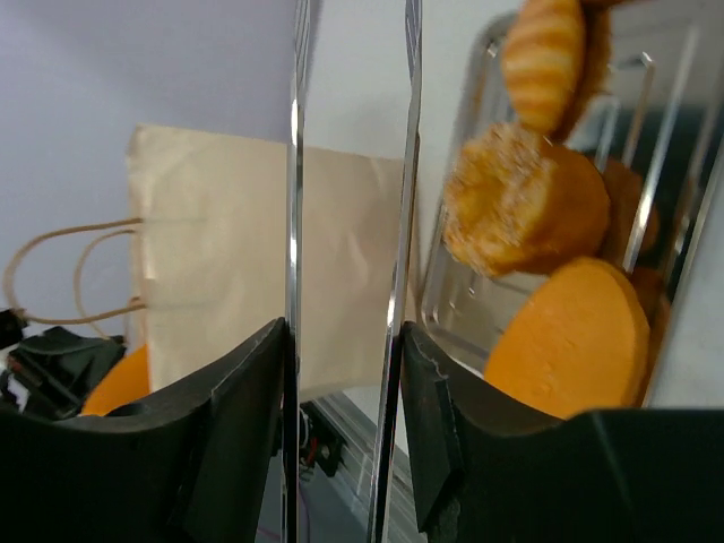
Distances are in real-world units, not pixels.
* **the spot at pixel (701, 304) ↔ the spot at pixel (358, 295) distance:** 293 mm
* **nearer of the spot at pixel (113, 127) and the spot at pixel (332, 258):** the spot at pixel (332, 258)
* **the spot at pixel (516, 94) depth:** 386 mm
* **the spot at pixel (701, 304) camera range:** 290 mm
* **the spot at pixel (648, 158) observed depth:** 324 mm
